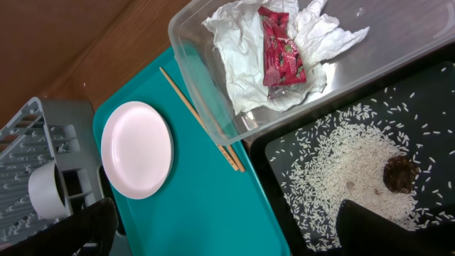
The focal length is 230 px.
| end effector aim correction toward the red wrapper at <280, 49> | right by 7cm, up by 4cm |
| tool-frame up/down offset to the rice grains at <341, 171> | down by 11cm |
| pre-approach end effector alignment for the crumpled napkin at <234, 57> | right by 1cm, up by 2cm |
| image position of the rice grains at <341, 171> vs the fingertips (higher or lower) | higher |
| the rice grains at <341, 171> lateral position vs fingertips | right by 15cm |
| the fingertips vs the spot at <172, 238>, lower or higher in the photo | higher |
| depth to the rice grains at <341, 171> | 30cm |
